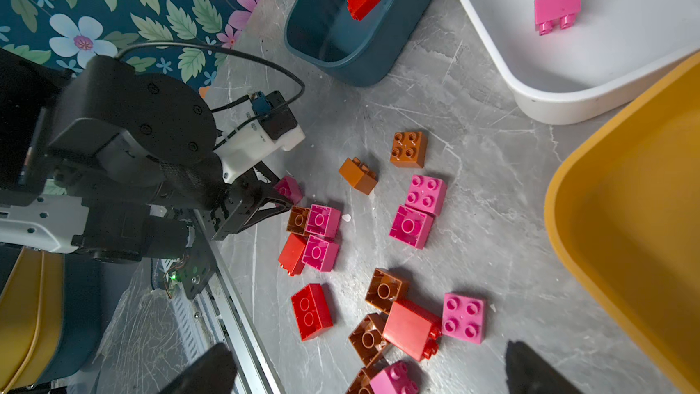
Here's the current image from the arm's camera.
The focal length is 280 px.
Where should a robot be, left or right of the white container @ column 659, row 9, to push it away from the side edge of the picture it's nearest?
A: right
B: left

A

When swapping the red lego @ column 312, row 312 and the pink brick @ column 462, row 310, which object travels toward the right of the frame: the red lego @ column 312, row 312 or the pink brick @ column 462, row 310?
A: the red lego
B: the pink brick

A

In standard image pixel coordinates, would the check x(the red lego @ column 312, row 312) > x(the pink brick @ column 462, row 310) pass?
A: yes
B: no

B

